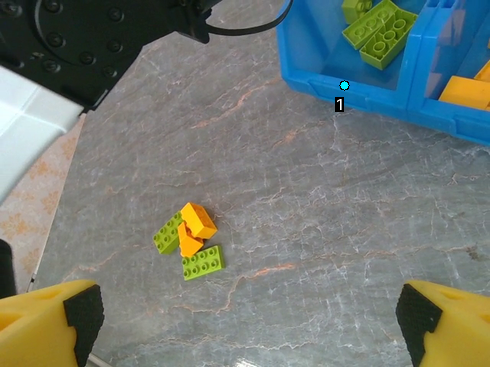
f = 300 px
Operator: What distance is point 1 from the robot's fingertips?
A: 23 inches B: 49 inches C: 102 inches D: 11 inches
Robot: D
